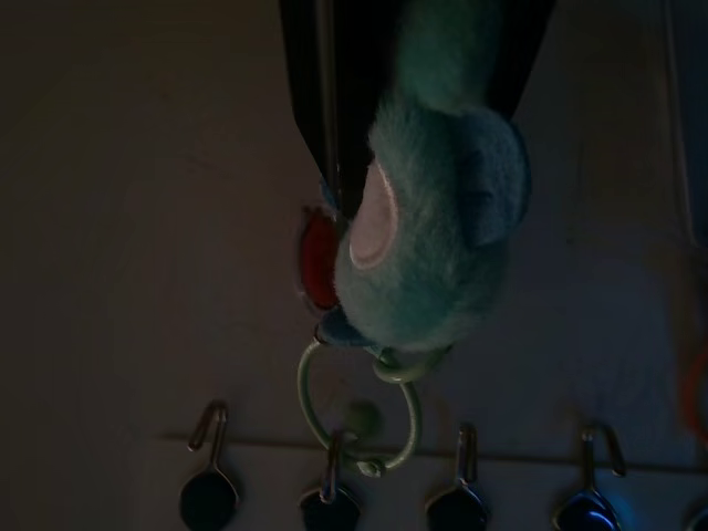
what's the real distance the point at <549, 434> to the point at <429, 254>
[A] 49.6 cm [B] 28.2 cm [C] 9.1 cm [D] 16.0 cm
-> D
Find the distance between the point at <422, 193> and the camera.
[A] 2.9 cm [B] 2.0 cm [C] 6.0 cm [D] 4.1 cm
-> C
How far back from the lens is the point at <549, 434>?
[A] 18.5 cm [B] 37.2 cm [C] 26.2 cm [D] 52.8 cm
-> A
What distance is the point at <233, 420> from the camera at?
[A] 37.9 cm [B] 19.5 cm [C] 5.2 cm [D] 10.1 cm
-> B
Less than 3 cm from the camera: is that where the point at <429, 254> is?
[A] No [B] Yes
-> A
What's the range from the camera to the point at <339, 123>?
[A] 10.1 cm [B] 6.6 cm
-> B
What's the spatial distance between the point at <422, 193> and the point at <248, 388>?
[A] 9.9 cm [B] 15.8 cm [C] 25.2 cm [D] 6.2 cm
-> B
